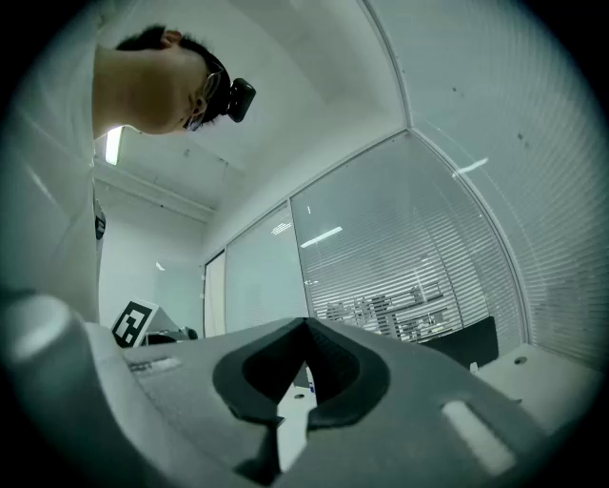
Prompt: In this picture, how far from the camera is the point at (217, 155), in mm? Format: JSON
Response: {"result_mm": 1724}

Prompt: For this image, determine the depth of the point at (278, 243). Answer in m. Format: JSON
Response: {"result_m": 1.243}

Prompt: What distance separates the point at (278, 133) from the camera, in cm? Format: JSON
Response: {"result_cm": 170.4}

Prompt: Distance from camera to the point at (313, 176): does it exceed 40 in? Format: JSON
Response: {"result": true}

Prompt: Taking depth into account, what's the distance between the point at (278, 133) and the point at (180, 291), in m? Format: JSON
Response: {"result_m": 2.665}

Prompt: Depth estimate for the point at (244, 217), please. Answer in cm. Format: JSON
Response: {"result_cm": 167.5}

